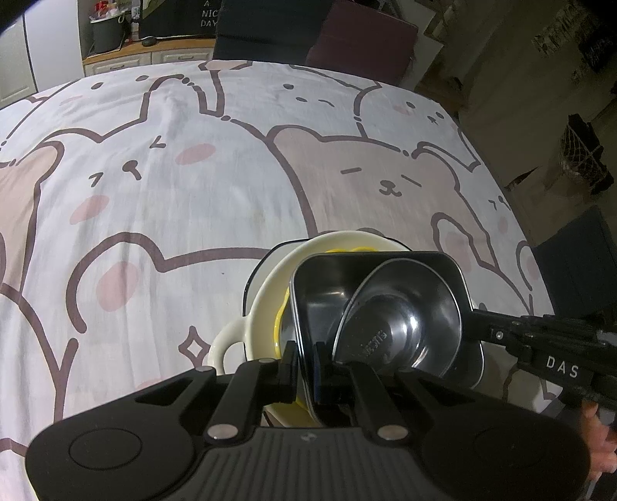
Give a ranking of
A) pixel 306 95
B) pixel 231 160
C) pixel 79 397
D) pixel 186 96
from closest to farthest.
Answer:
pixel 79 397 < pixel 231 160 < pixel 186 96 < pixel 306 95

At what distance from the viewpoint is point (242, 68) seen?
39.8 centimetres

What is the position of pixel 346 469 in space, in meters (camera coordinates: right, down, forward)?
(0.008, 0.037, 0.048)

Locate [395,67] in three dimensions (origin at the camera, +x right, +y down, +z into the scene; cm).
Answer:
(64.1, -157.4, 160.8)

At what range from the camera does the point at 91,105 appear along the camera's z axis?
11.26 inches

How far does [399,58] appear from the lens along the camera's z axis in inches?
60.12

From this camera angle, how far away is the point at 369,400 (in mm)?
76

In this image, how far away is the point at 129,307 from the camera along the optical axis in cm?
21.6

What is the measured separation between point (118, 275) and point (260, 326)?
0.152 metres

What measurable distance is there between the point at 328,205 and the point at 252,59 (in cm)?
98.4

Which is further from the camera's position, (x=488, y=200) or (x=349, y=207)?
(x=488, y=200)

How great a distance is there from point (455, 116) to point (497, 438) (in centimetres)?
321.6

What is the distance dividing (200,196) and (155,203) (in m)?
0.049

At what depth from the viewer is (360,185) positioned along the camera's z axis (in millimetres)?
349

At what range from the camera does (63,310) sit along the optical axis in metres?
0.193

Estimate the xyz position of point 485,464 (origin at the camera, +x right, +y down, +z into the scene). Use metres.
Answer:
(0.037, 0.038, 0.043)

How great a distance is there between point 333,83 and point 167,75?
30.3 centimetres

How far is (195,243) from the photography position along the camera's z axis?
258 mm

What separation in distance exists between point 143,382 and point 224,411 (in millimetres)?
178

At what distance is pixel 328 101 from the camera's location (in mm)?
416

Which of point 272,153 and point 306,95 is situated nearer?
point 272,153

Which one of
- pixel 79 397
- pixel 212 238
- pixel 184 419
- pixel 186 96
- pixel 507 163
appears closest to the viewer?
pixel 184 419
